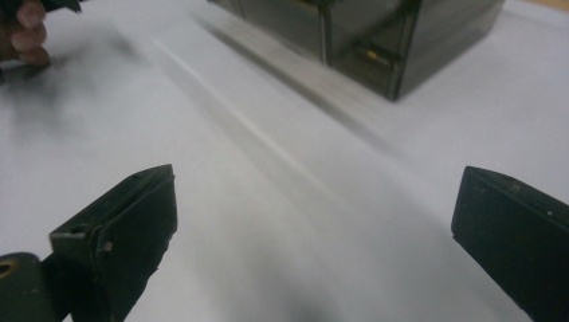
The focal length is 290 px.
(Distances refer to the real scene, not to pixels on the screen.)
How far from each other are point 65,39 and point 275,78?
0.935ft

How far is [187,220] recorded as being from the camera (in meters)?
0.181

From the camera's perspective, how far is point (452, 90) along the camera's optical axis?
228 millimetres

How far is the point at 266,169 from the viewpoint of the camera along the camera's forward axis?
0.199 metres

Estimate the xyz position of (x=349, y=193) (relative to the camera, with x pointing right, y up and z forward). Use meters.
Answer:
(0.041, -0.021, 0.181)

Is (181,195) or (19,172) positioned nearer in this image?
(181,195)

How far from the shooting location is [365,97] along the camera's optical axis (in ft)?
0.768

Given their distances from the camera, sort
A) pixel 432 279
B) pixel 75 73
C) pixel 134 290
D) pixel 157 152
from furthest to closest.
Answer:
pixel 75 73 > pixel 157 152 > pixel 432 279 > pixel 134 290

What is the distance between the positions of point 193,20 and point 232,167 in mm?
237

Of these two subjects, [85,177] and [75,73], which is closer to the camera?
[85,177]

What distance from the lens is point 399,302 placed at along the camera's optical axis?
0.461ft

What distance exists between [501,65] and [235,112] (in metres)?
0.224

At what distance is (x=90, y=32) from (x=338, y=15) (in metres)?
0.358

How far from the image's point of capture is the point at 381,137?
206 mm

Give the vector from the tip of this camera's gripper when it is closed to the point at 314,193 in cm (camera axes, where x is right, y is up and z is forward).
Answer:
(1.0, -1.4, 7.1)

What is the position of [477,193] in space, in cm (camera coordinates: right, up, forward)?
(5.3, -0.9, 7.9)

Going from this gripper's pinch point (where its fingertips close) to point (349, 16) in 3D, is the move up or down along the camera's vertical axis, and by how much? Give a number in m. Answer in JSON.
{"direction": "up", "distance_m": 0.076}

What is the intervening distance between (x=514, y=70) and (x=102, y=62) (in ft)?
1.282

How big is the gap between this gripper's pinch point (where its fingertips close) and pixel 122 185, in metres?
0.063

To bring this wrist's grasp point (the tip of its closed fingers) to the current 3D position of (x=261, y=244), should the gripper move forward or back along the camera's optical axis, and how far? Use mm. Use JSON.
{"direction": "forward", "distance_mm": 54}

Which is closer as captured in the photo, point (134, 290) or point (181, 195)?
point (134, 290)

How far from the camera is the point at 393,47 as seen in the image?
0.642ft

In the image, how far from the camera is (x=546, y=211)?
0.208 ft

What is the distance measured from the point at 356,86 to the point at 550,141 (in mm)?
135

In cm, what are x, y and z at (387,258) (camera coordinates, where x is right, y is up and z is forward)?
(5.5, -5.2, 15.4)

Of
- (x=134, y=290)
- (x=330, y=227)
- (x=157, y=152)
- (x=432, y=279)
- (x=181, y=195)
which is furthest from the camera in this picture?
(x=157, y=152)

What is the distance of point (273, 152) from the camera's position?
20.8 cm
